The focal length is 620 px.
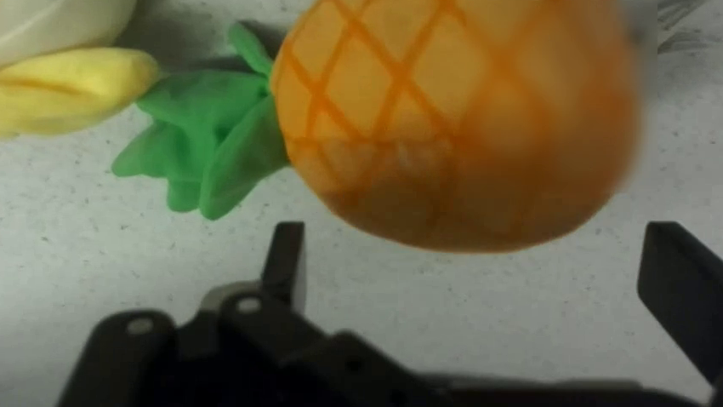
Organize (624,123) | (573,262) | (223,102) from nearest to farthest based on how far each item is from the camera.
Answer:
(624,123) < (223,102) < (573,262)

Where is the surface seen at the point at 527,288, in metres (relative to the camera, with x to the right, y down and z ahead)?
(0.080, 0.041, 0.308)

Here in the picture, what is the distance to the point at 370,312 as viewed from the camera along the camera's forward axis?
0.326 meters

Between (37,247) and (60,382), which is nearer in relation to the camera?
(37,247)

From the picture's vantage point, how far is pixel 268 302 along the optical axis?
11.8 centimetres

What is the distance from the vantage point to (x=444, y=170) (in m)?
0.144

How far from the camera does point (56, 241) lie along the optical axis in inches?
11.42

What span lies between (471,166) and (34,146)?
7.46 inches

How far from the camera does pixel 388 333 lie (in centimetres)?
34.0

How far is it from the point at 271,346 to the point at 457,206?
0.063 m

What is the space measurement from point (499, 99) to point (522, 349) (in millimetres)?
243

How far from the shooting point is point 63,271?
30.6cm

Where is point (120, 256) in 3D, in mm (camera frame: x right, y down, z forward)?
(-115, 25, 298)

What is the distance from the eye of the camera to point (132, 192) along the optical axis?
0.265 meters

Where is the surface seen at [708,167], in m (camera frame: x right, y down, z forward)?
(0.135, -0.014, 0.247)

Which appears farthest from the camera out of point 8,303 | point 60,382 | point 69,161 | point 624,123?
point 60,382

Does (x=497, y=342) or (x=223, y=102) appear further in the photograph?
(x=497, y=342)

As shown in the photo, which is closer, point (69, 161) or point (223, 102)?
point (223, 102)

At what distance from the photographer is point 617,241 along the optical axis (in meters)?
0.281

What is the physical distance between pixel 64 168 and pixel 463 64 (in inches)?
7.43

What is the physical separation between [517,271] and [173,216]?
0.526 feet

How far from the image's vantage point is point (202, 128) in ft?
0.630
